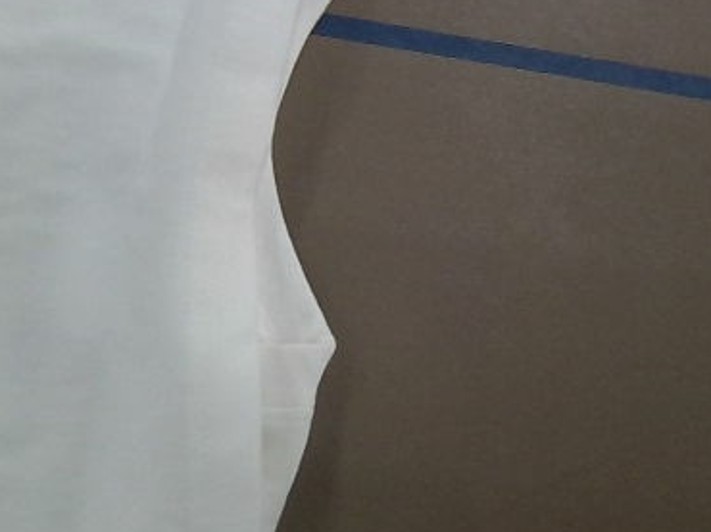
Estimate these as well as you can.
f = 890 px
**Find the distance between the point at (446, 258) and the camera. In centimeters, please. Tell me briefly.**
The range from the camera to the point at (446, 258) is 30.5 cm.

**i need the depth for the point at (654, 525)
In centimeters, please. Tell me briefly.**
Looking through the camera, the point at (654, 525) is about 27.9 cm away.

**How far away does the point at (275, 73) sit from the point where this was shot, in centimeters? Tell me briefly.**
The camera is separated from the point at (275, 73) by 31.8 cm.

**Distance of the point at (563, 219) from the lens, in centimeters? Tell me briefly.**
Along the camera's viewing axis, the point at (563, 219) is 31.3 cm out.

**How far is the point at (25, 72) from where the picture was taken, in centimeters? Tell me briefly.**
Seen from the camera, the point at (25, 72) lies at a depth of 31.1 cm.

